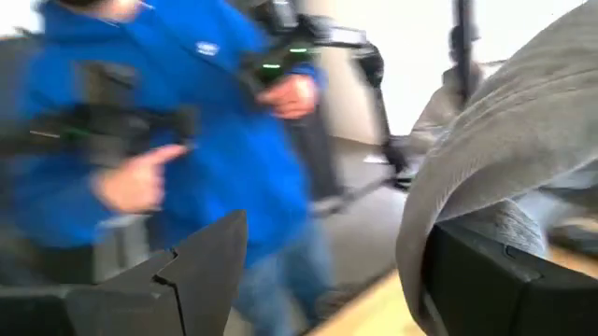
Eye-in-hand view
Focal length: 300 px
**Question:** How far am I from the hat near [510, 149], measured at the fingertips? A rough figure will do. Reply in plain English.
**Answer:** roughly 6cm

